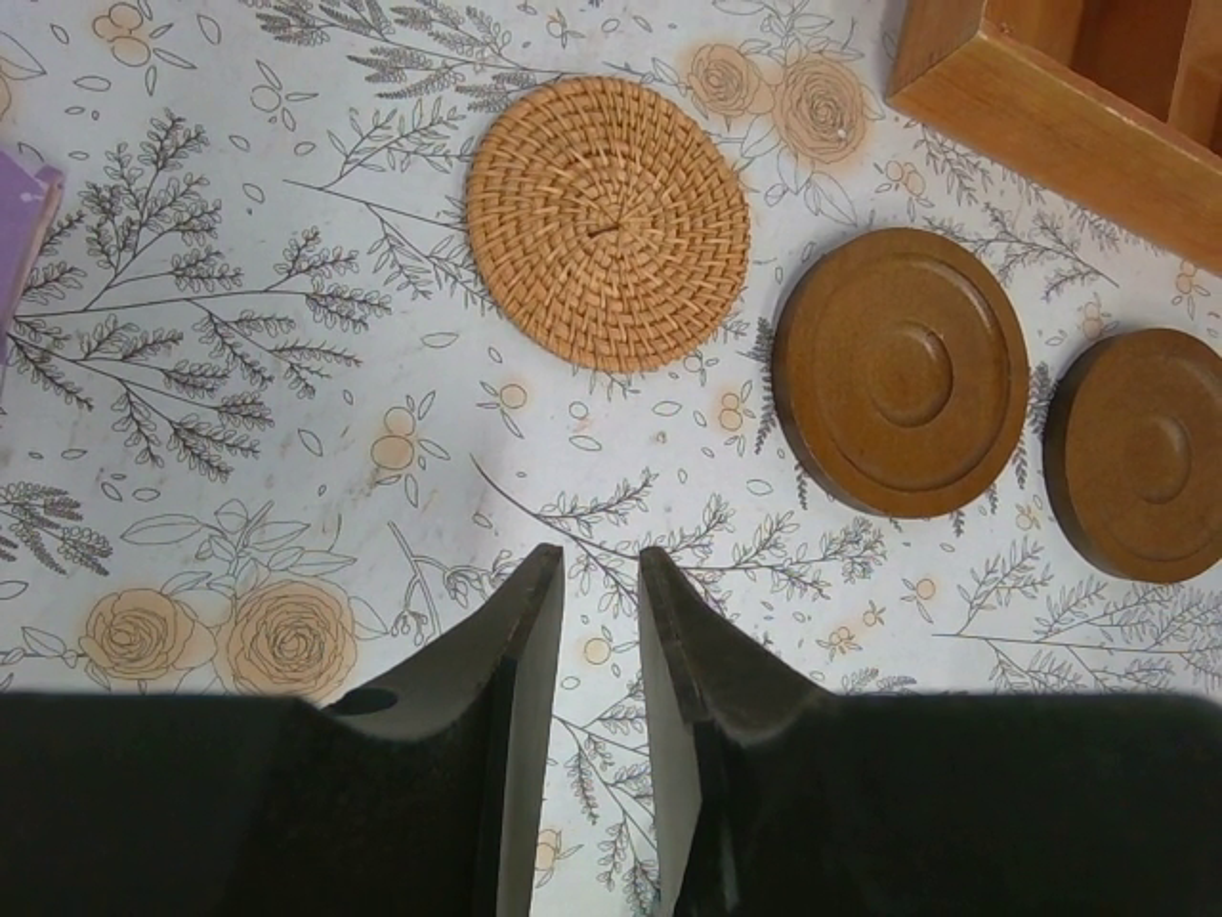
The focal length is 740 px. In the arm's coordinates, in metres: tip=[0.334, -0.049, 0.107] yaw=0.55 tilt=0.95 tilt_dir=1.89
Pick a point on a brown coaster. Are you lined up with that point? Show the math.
Brown coaster: pixel (902, 354)
Spot straight below the gripper: (511, 536)
Offset right in the picture: about 0.147 m
Offset up in the picture: about 0.067 m
Picture right, in the arm's axes = (cos(yaw), sin(yaw)) = (cos(0.55), sin(0.55)) = (0.853, 0.523)
Picture up, in the arm's axes = (-sin(yaw), cos(yaw)) = (-0.523, 0.853)
Move = offset right * picture right + offset up * picture up = 0.147 * (0.853, 0.523) + 0.067 * (-0.523, 0.853) = (0.090, 0.134) m
Target = tip + move = (0.334, -0.049) + (0.090, 0.134) = (0.424, 0.085) m
Length of the move = sqrt(0.090^2 + 0.134^2) = 0.161 m
Lined up (within 0.02 m)? 0.161 >= 0.02, so no
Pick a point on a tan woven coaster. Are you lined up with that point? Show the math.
Tan woven coaster: pixel (608, 228)
Spot straight below the gripper: (511, 536)
Offset right in the picture: about 0.029 m
Offset up in the picture: about 0.102 m
Picture right, in the arm's axes = (cos(yaw), sin(yaw)) = (cos(0.55), sin(0.55)) = (0.853, 0.523)
Picture up, in the arm's axes = (-sin(yaw), cos(yaw)) = (-0.523, 0.853)
Move = offset right * picture right + offset up * picture up = 0.029 * (0.853, 0.523) + 0.102 * (-0.523, 0.853) = (-0.029, 0.102) m
Target = tip + move = (0.334, -0.049) + (-0.029, 0.102) = (0.305, 0.053) m
Length of the move = sqrt((-0.029)^2 + 0.102^2) = 0.106 m
Lined up (within 0.02 m)? 0.106 >= 0.02, so no
